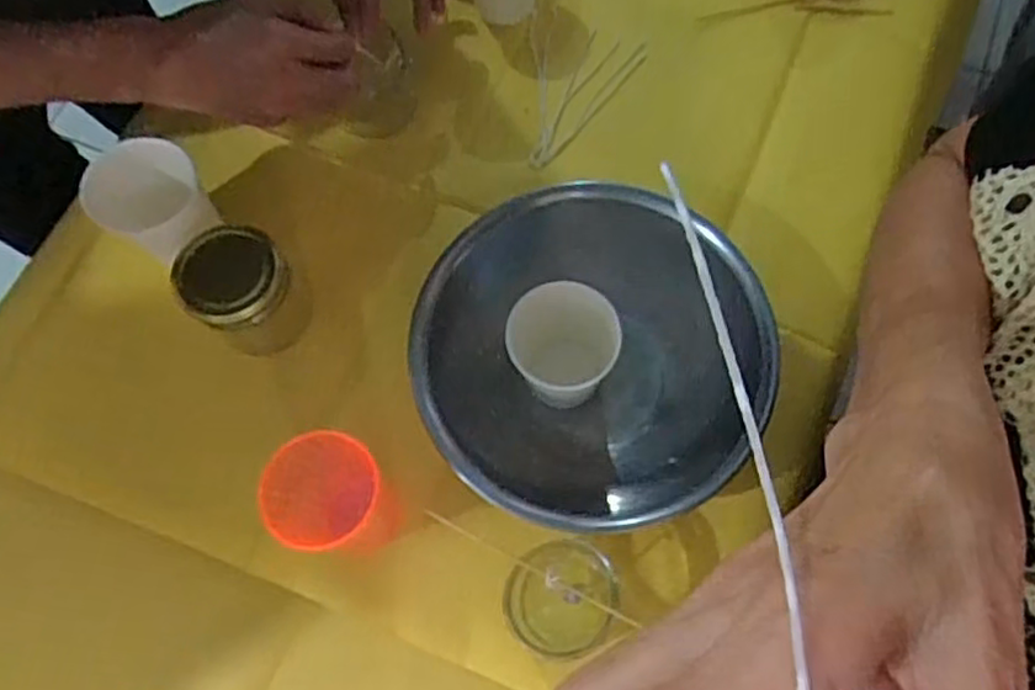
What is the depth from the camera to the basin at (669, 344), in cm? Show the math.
Edge pixels: (408, 356), (779, 356)
Actual span across the view ≈ 26.2 cm
Span in pixels = 779 - 408 = 371 px
Focal length ≈ 820 px
Distance = focal length * actual span / span in pixels = 820 * 26.2 / 371 = 57.9 cm
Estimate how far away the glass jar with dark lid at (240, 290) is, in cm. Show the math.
Edge pixels: (192, 239), (295, 342)
Actual span across the view ≈ 10.3 cm
Span in pixels = sqrt((295 - 192)^2 + (342 - 239)^2) = 146 px
Distance = focal length * actual span / span in pixels = 820 * 10.3 / 146 = 57.8 cm
